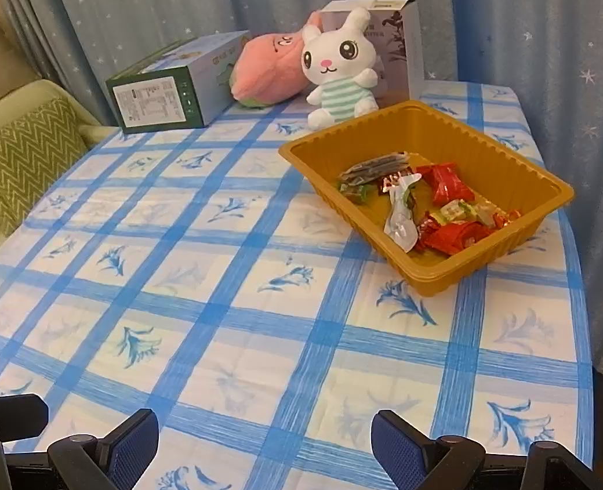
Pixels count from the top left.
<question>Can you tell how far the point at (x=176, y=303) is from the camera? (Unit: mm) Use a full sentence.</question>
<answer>The point at (x=176, y=303) sits 440 millimetres from the camera.</answer>
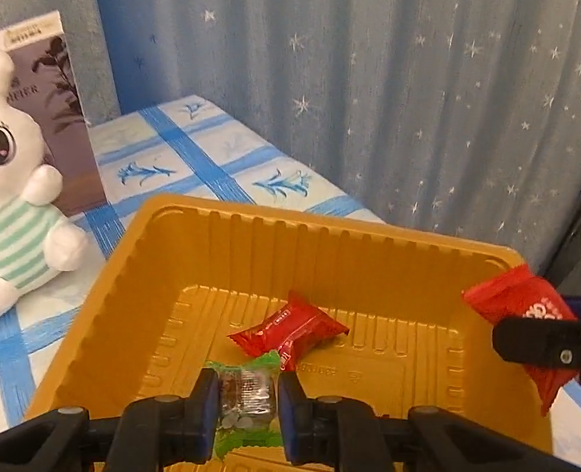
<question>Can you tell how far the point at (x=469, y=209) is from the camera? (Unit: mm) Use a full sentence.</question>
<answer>The point at (x=469, y=209) sits 1094 millimetres from the camera.</answer>
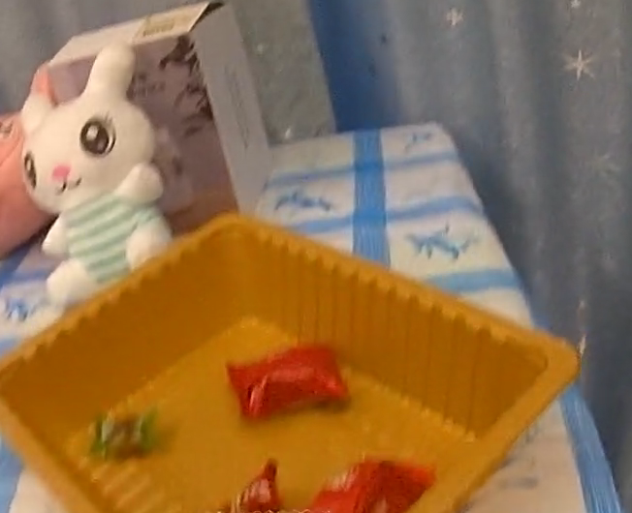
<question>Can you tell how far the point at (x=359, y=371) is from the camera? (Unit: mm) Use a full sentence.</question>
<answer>The point at (x=359, y=371) sits 434 millimetres from the camera.</answer>
